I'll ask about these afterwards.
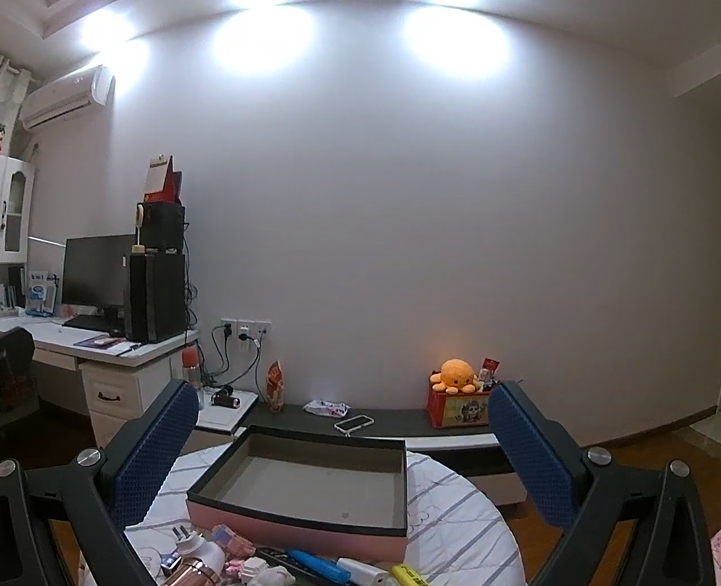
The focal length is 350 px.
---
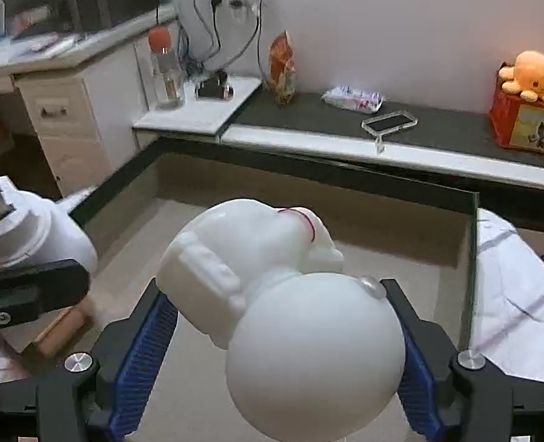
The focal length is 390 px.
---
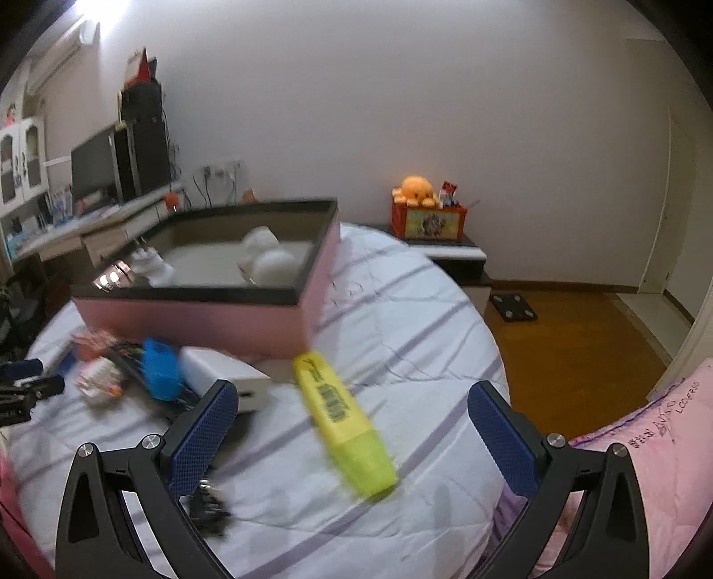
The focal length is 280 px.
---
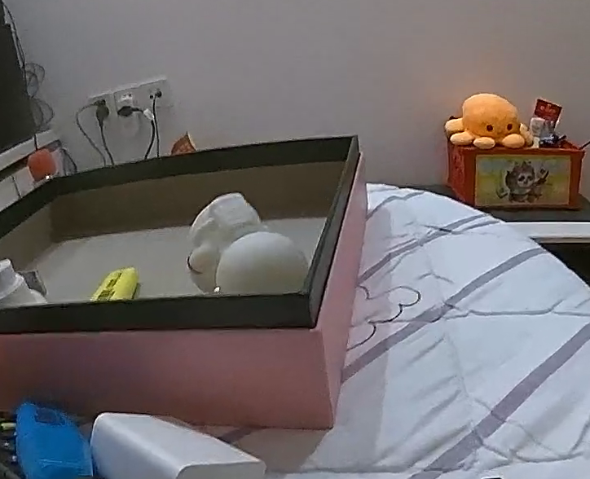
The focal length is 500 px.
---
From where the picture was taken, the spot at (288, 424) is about 0.18 m away.
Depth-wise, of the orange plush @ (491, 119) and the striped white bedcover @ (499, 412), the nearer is the striped white bedcover.
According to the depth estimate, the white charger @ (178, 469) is 0.13 m from the camera.
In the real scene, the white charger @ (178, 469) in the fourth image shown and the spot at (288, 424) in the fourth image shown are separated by 0.06 m, point to point.
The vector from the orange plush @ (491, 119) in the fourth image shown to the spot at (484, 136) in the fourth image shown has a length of 0.05 m.
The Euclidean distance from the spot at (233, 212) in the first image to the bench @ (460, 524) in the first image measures 1.50 m.
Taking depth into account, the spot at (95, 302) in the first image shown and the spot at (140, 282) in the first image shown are 0.47 m apart.
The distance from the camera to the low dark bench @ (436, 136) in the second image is 1.01 m.
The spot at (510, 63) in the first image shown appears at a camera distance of 1.45 m.
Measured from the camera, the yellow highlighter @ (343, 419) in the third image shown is 0.14 m away.
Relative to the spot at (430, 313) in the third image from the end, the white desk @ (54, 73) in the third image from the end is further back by 0.65 m.
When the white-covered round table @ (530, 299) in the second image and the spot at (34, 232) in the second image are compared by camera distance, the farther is the white-covered round table @ (530, 299) in the second image.
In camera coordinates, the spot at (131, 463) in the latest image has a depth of 0.14 m.
